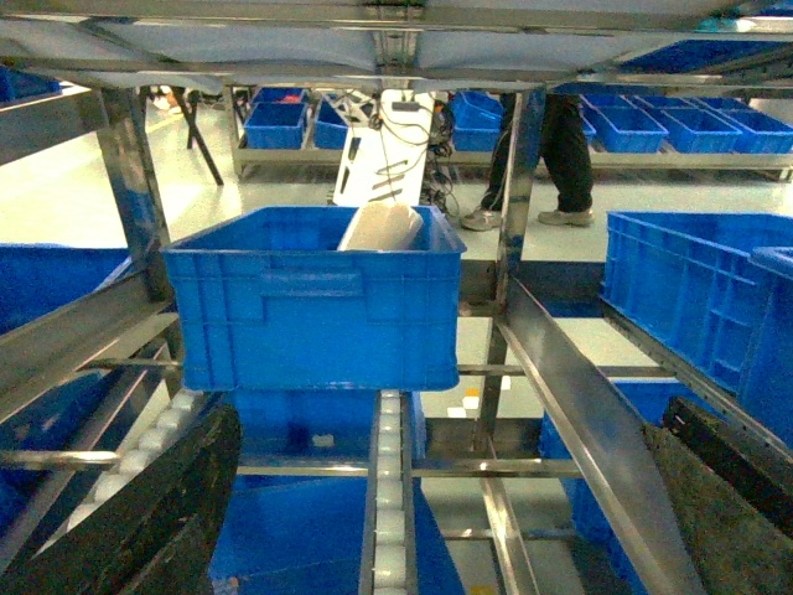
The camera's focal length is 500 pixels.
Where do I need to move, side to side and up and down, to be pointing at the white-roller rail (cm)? Left 2.2 centimeters, down 28.7 centimeters
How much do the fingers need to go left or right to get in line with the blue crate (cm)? Left 10.5 centimeters
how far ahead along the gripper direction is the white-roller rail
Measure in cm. 21.7 centimeters
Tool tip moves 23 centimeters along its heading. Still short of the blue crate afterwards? Yes
